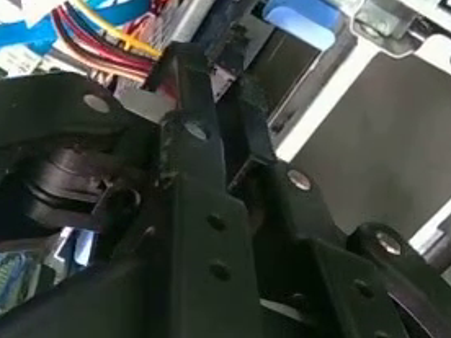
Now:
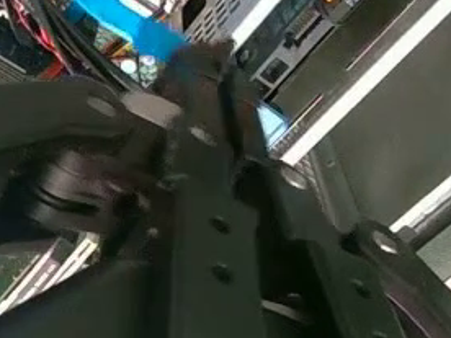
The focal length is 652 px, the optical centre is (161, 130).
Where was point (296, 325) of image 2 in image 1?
on the gripper
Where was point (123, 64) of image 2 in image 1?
hidden
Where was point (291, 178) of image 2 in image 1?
on the gripper
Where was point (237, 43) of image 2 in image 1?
hidden
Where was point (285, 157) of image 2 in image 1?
hidden
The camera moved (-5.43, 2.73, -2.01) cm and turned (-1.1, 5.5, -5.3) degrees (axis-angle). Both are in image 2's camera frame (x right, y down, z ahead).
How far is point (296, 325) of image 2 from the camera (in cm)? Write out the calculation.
Match in image 1: it moves with the camera, so can't triangulate
Depth ≈ 9.1 cm
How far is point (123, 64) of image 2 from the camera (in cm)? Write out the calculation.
Match in image 1: hidden, so can't triangulate
Depth ≈ 29.1 cm
